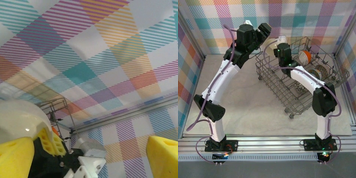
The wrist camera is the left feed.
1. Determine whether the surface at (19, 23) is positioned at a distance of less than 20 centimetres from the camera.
No
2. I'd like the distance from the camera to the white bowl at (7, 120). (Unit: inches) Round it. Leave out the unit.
10
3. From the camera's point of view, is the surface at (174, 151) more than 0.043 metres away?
Yes
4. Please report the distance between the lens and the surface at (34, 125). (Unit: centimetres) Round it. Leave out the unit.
25
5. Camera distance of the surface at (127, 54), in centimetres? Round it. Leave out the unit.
44
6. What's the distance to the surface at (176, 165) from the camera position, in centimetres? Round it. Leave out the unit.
6
